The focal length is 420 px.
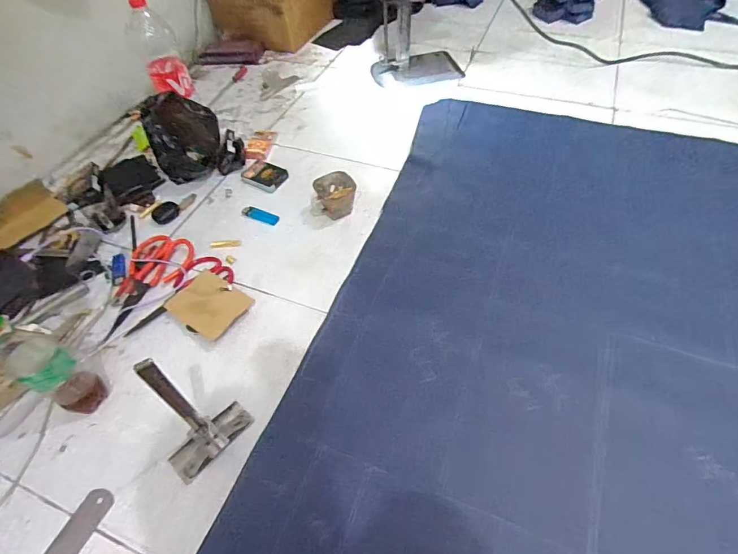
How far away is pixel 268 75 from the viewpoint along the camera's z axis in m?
1.217

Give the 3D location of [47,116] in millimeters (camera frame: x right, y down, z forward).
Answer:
(-661, -329, 867)

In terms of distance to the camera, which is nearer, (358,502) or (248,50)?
(358,502)

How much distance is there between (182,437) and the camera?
584mm

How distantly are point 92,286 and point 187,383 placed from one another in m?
0.307

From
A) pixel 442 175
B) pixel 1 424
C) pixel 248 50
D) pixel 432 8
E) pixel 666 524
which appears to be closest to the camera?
pixel 666 524

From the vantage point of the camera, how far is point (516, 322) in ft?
2.155

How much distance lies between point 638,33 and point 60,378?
5.467 ft

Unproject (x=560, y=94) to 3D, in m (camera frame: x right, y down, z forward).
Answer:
(0.500, -0.477, 1.099)

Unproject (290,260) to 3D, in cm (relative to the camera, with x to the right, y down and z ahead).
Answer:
(-15.3, -3.1, 82.3)

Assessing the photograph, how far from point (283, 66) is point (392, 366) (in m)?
1.013

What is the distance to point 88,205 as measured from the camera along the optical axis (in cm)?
80.9

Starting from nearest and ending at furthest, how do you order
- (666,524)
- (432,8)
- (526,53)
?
(666,524), (526,53), (432,8)

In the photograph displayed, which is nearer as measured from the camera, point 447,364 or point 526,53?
point 447,364

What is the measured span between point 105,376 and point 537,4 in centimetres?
158.4

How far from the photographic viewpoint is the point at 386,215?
830mm

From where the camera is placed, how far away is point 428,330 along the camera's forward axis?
654 millimetres

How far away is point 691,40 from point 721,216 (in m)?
0.780

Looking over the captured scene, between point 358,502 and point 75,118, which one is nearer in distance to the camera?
point 358,502

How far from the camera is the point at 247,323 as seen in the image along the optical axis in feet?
2.314

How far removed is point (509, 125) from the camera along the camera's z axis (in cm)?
96.7

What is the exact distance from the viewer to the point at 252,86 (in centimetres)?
119.2

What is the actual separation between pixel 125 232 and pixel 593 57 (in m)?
1.258
